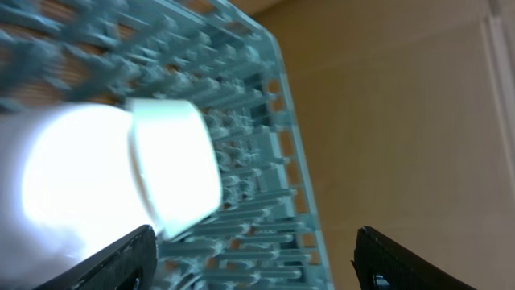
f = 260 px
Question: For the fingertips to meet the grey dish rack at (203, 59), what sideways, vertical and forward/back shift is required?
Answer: left by 7.7 centimetres, up by 2.7 centimetres and forward by 31.6 centimetres

